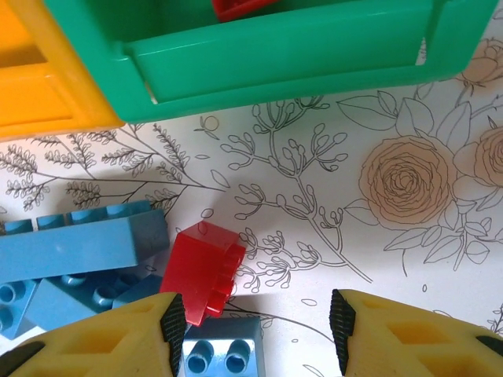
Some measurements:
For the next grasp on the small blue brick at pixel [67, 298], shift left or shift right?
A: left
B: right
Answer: A
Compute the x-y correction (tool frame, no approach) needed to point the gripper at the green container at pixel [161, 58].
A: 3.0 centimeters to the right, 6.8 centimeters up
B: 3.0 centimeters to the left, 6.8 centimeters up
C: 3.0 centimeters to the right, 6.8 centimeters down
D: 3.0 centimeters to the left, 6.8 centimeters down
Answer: B
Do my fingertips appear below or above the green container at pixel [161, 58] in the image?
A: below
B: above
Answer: A
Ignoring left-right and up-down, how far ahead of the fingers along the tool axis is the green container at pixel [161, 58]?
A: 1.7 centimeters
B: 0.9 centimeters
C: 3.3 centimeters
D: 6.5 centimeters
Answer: C
